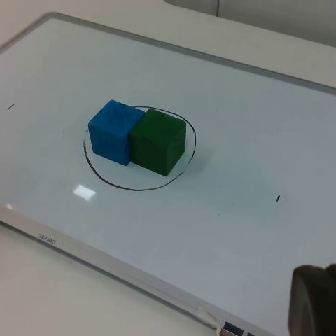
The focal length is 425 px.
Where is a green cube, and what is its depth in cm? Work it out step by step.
Position in the image: (159, 143)
Edges: (146, 168), (168, 115)
Span in the image = √((168 - 146)² + (168 - 115)²) = 57 px
Physical span ≈ 6.7 cm
Depth = focal length × physical span / span in the image = 425 × 6.7 / 57 = 50.0 cm
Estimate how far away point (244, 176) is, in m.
0.502
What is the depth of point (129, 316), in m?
0.395
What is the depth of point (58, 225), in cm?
46.1
